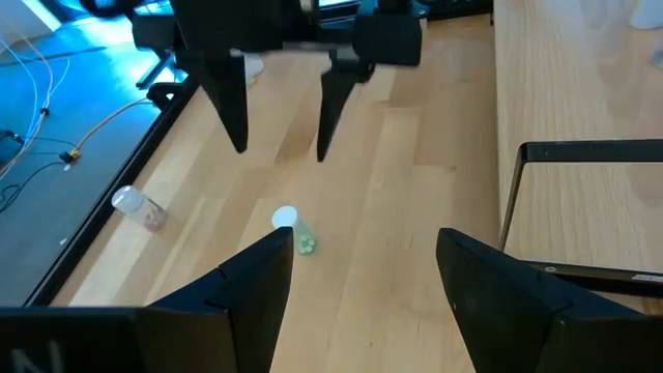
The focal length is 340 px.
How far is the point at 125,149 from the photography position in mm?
2291

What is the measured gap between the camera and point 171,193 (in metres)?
0.490

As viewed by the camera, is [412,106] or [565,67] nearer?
[565,67]

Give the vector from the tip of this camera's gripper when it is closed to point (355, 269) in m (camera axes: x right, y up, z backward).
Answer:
(0.011, -0.062, -0.230)

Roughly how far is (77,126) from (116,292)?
9.695ft

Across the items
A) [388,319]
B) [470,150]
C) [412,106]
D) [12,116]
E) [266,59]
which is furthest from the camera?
[12,116]

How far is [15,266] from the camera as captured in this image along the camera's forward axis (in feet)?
6.157

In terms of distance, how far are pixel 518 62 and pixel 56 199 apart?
8.887 feet

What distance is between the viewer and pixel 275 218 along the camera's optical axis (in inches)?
12.86

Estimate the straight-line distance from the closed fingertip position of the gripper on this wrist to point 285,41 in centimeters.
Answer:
16.1

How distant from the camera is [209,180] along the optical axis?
48.2 centimetres

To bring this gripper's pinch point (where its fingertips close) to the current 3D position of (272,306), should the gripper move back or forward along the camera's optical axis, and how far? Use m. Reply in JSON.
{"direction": "back", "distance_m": 0.024}

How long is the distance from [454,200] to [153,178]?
442 mm

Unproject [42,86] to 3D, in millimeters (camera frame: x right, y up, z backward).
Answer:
(-2943, 1039, -3348)

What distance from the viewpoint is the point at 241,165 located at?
1.583ft

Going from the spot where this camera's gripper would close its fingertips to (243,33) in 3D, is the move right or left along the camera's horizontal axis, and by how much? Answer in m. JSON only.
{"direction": "left", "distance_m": 0.057}

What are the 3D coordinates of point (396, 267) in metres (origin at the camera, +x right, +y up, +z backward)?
(0.060, -0.077, -0.328)

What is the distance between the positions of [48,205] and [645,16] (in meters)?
2.847

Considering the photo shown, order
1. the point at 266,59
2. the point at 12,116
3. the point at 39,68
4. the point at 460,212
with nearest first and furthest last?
the point at 460,212, the point at 266,59, the point at 12,116, the point at 39,68

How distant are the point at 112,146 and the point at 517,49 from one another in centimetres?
267.4

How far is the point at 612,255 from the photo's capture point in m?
0.240

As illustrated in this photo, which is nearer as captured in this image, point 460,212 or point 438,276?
point 438,276

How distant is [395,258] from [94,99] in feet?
11.282

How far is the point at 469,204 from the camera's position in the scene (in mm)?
346

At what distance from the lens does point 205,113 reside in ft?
1.939

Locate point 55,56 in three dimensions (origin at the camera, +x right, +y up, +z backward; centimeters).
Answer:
(-316.3, 150.6, -375.8)
